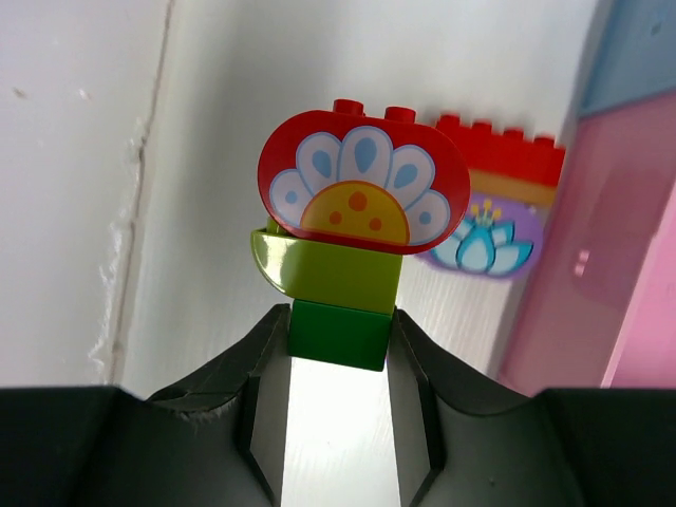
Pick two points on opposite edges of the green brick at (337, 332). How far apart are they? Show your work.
Physical size ~ 1.9 cm
Endpoints: (333, 362), (342, 307)
Size in the image = sqrt((342 - 333)**2 + (362 - 307)**2) = 56 px
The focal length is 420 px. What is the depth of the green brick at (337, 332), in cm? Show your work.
Distance from the camera = focal length * physical size / size in the image = 420 * 1.9 / 56 = 14.2 cm
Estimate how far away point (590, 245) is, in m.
0.189
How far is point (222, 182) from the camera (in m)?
0.208
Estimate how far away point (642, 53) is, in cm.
18.4
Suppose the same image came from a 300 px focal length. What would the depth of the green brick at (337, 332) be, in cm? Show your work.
Distance from the camera = focal length * physical size / size in the image = 300 * 1.9 / 56 = 10.2 cm
